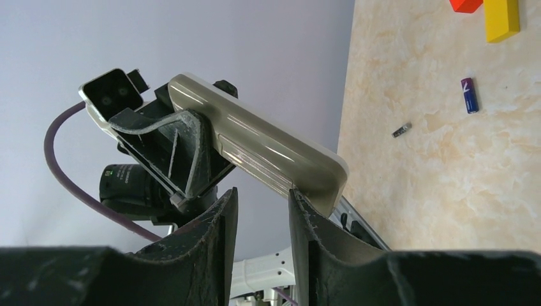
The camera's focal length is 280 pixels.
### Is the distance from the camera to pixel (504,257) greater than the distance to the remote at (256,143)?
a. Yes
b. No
b.

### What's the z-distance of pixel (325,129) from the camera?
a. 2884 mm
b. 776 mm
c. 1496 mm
b.

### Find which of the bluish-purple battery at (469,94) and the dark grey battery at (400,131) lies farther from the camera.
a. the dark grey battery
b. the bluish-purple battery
a.

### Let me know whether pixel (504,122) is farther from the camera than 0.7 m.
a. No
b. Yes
a.

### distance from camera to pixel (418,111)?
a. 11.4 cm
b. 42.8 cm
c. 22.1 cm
b.

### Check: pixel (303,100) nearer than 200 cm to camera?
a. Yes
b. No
a.

